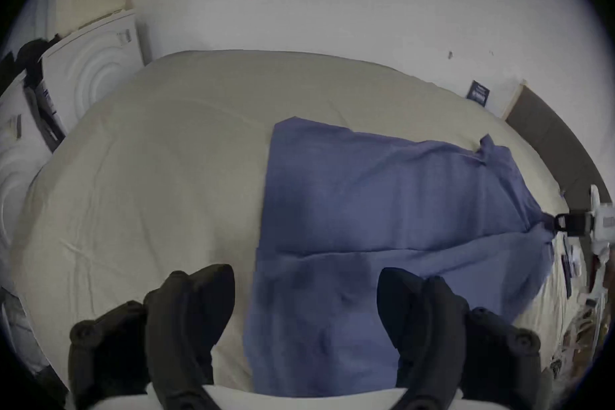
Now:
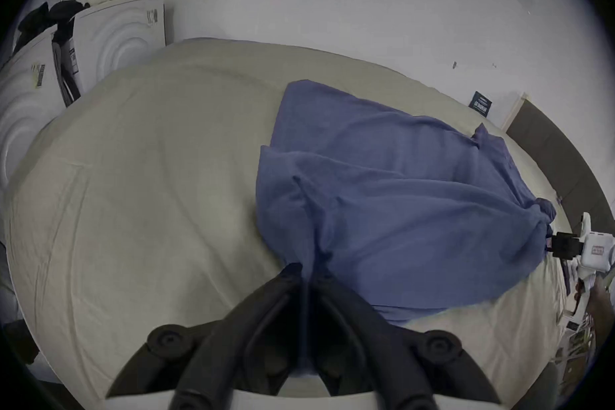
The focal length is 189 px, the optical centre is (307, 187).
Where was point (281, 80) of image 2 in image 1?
[266, 117]
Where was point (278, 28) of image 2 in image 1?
[258, 34]
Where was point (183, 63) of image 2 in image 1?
[159, 98]
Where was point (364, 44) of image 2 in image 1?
[353, 42]
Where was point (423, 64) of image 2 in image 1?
[417, 57]
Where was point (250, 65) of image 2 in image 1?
[231, 94]
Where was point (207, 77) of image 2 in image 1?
[183, 121]
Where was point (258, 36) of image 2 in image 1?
[239, 45]
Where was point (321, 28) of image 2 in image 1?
[305, 29]
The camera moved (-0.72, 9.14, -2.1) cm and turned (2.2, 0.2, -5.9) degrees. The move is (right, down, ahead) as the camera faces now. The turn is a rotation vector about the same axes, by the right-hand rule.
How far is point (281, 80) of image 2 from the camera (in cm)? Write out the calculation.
Same point in image 1: (266, 117)
Lens distortion: too large to triangulate
Estimated depth ~ 31.6 cm
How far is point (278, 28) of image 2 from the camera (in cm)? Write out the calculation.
Same point in image 1: (258, 34)
Lens distortion: too large to triangulate
Estimated depth ~ 70.1 cm
